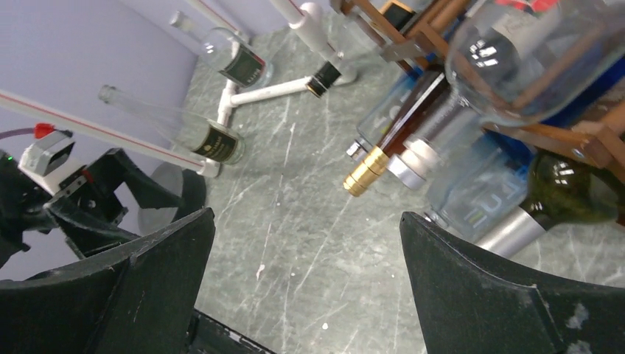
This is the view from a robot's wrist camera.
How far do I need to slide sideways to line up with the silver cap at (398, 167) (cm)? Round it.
7 centimetres right, roughly.
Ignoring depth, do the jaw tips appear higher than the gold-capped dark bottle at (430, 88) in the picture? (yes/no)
No.
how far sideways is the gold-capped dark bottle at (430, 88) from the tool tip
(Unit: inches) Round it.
Best guess: 5 inches right.
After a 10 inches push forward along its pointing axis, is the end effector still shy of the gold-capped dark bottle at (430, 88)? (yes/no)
no
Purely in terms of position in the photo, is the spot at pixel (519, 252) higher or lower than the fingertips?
In the photo, the spot at pixel (519, 252) appears lower than the fingertips.
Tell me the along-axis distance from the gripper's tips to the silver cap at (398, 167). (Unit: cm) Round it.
It's 8 centimetres.
